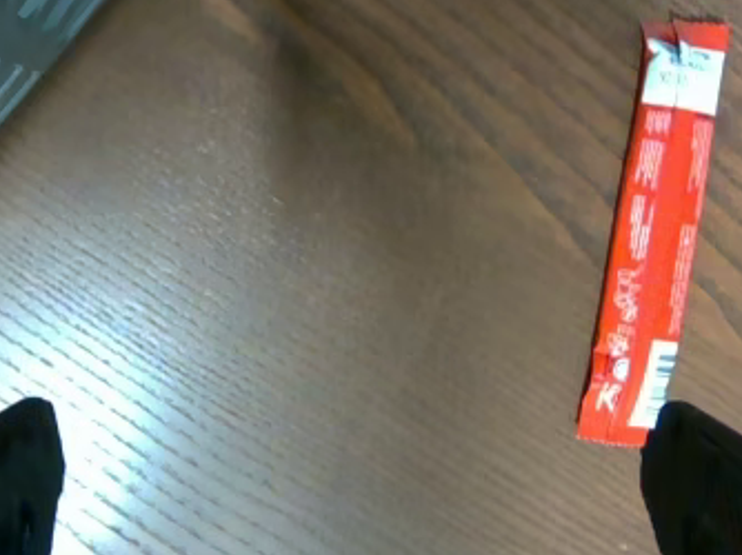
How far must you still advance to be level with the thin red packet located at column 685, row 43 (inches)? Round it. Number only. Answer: 7
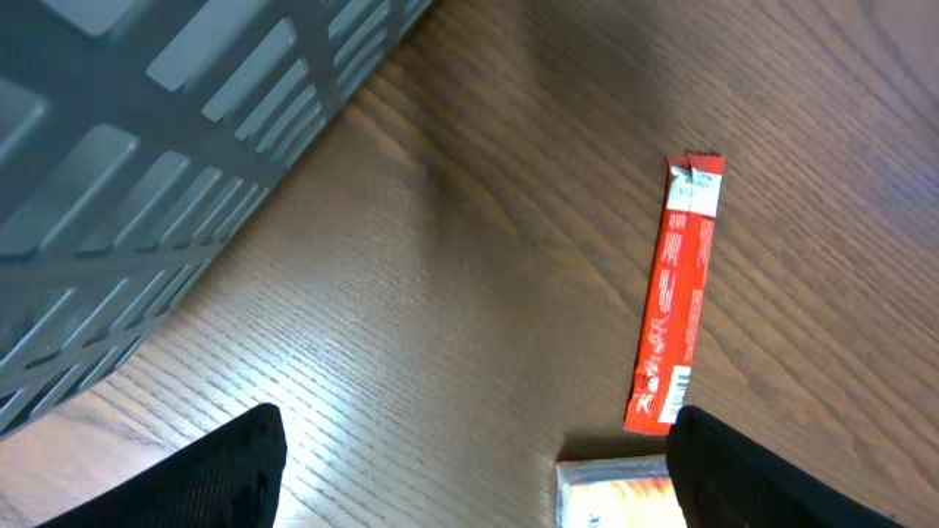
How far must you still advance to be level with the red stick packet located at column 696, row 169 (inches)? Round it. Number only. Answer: 7
